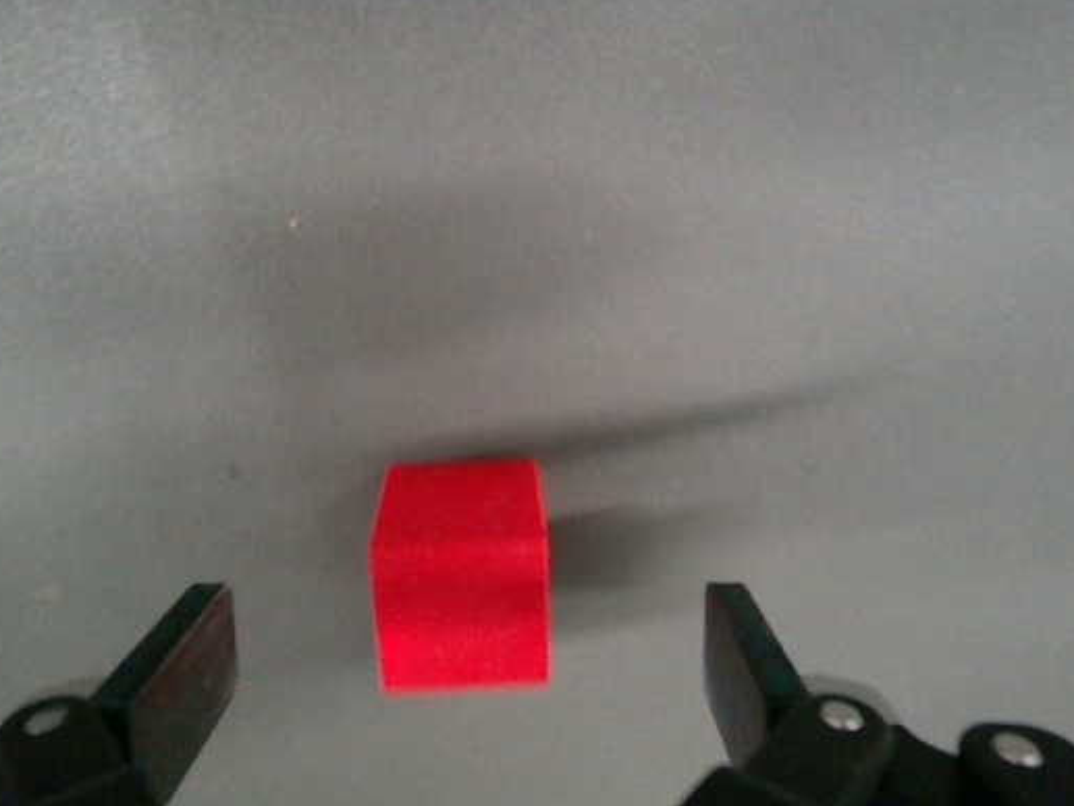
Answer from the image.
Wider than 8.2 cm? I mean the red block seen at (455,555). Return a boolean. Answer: false
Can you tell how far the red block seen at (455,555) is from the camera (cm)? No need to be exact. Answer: 15 cm
